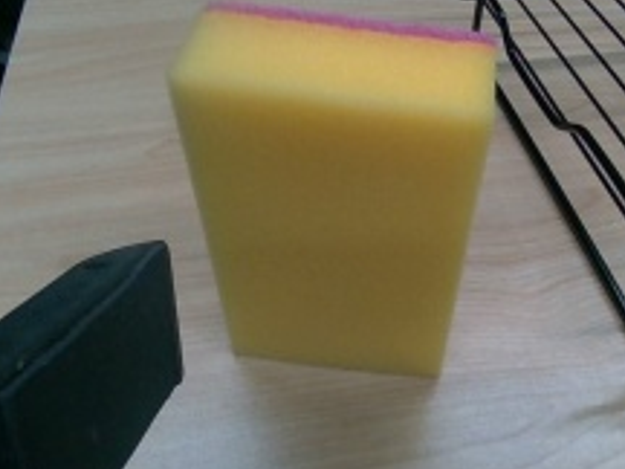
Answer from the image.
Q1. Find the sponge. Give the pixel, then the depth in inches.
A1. column 337, row 186, 5.8 in

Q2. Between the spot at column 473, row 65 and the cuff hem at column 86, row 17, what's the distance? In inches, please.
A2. I can't spot any cuff hem.

